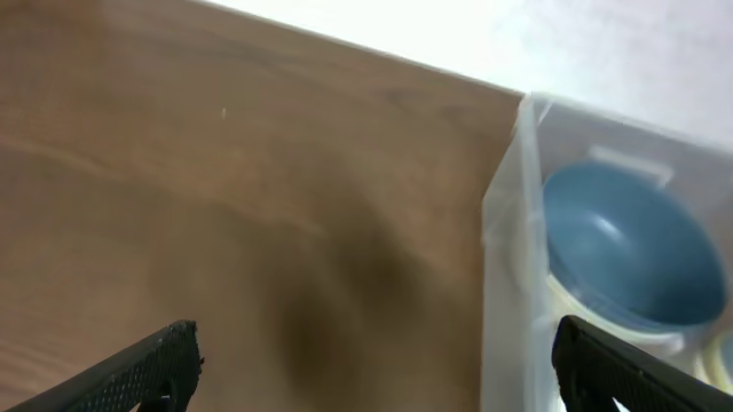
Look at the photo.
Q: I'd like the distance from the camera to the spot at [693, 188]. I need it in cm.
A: around 38.9 cm
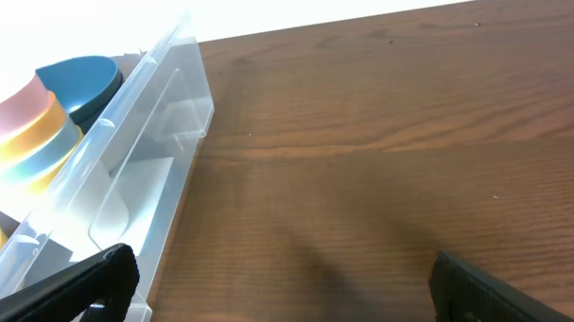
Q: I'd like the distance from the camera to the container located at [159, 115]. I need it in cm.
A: around 25.9 cm
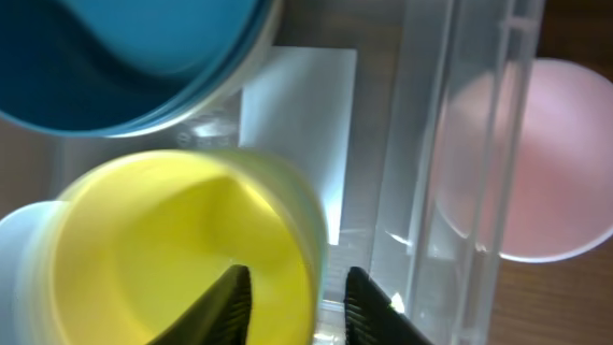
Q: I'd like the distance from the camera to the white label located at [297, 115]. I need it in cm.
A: around 21.9 cm
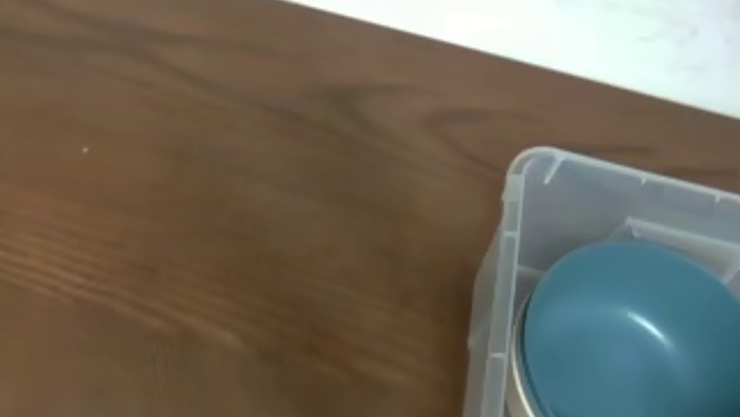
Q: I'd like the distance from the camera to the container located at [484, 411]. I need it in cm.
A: around 41.1 cm
